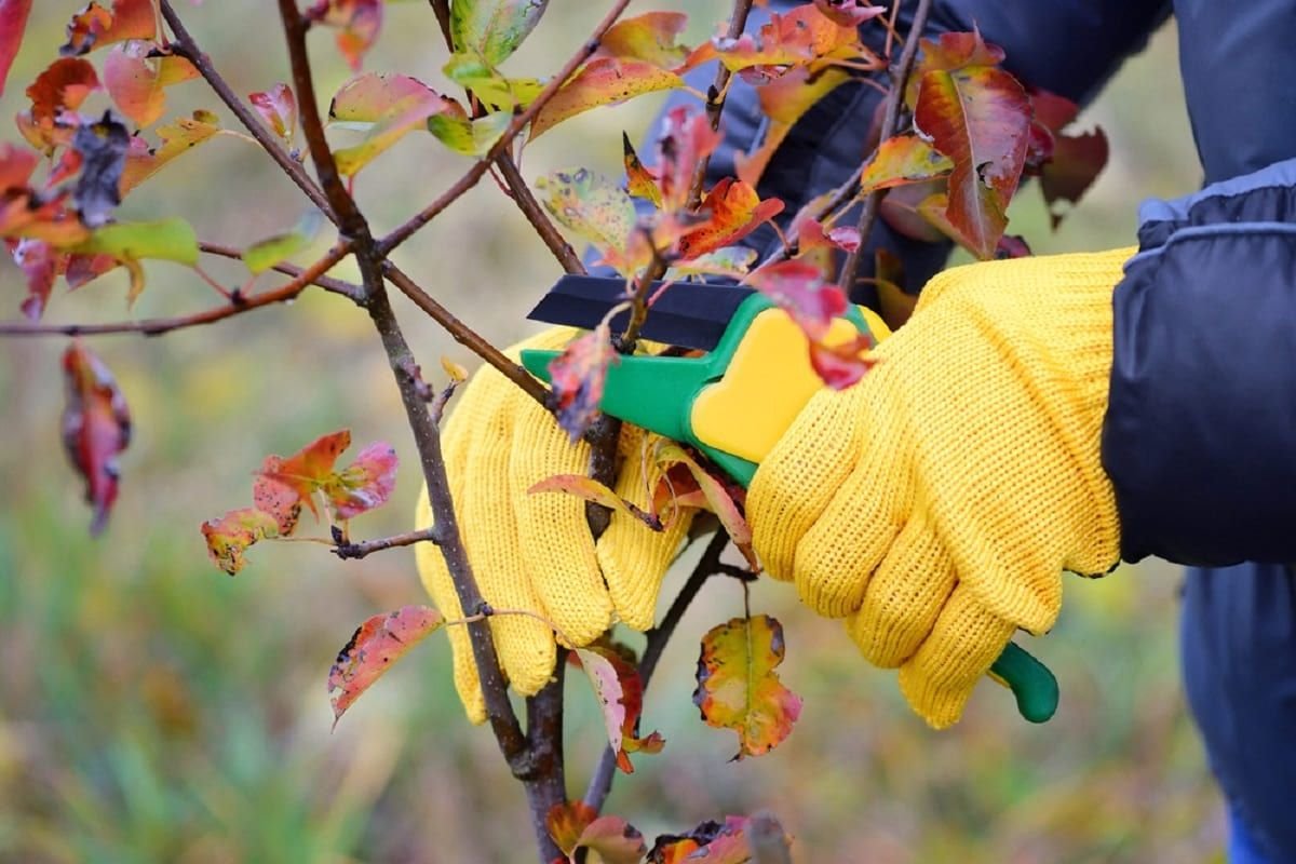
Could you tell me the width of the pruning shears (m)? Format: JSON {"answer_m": 0.059}
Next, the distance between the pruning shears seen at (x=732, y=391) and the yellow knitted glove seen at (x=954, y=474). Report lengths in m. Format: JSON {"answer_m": 0.067}
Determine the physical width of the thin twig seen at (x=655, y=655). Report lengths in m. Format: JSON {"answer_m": 0.005}
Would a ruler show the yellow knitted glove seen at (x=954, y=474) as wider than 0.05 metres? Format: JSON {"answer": true}
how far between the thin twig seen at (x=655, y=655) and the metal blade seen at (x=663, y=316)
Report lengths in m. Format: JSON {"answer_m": 0.105}
